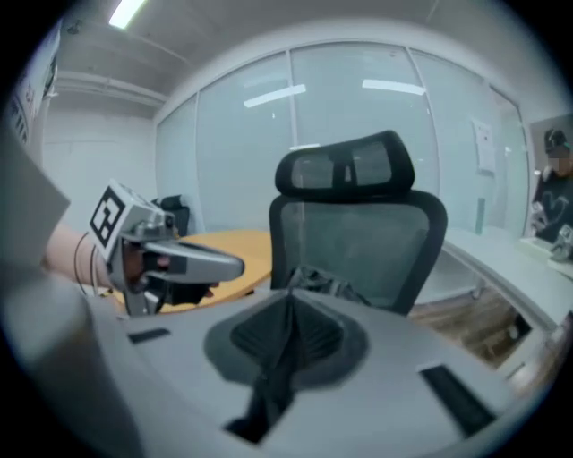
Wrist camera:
closest between point x=287, y=139 and point x=262, y=274:
Point x=262, y=274
distance camera to point x=401, y=197:
24.1 cm
point x=284, y=214 camera distance:
49.2 cm
point x=262, y=274 → point x=309, y=247 length:
19.0 cm
estimated depth of point x=309, y=247:
45.5 cm
point x=285, y=190 z distance from camera:
39.6 cm
